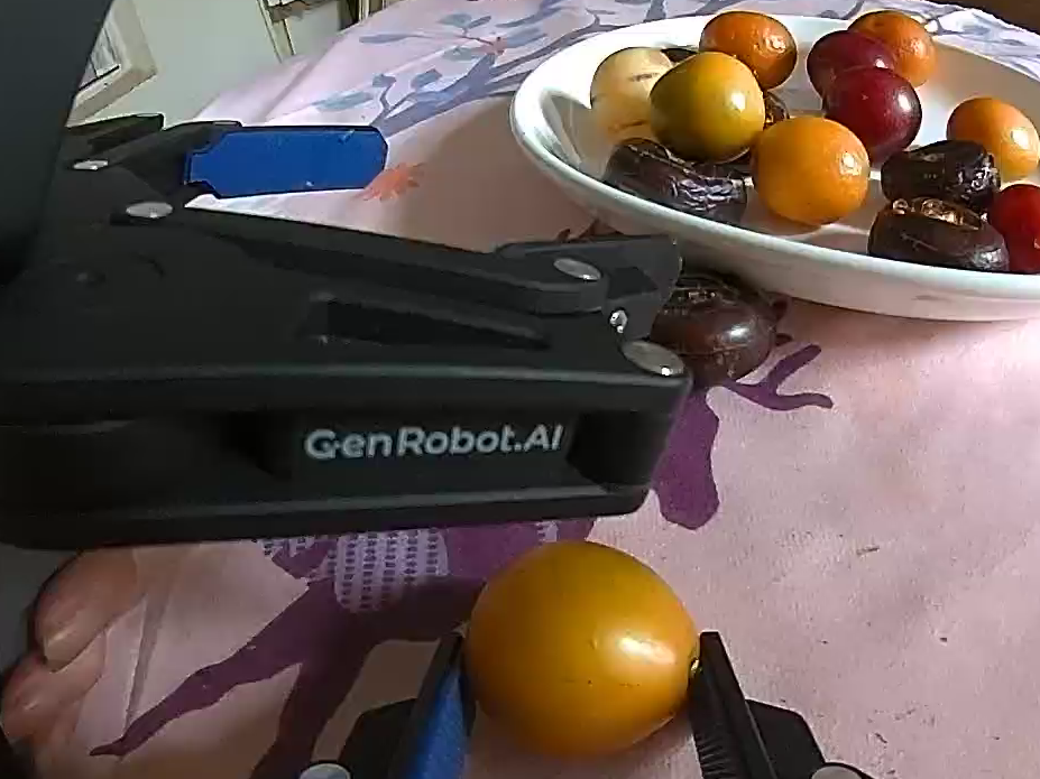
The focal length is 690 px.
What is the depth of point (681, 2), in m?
0.426
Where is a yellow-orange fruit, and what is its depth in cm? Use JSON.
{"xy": [580, 651], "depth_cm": 10.2}
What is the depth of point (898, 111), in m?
0.211
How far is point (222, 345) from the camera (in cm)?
5.5
